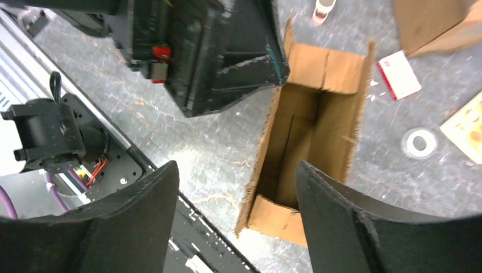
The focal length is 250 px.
Q1. How much further along its pointing direction must the tool tip go to reach the level of the cardboard box near (310,130) (millimeters)?
A1. 182 millimeters

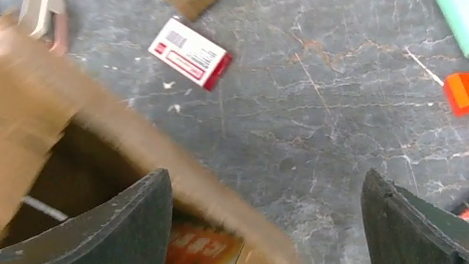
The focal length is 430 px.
Q2. How much further along its pointing direction must the tool tip go to reach the level of the cardboard box near (8,127) (millimeters)?
A2. 13 millimeters

